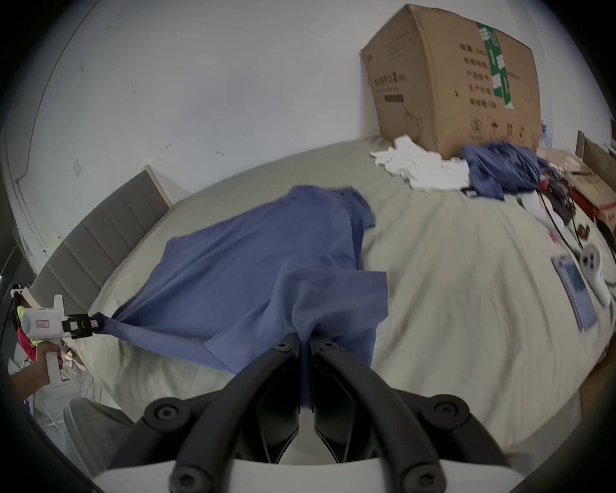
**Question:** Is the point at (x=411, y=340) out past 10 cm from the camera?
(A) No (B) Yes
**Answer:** (B)

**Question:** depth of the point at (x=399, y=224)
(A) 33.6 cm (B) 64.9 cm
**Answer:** (A)

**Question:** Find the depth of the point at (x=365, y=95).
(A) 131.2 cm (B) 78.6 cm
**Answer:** (B)

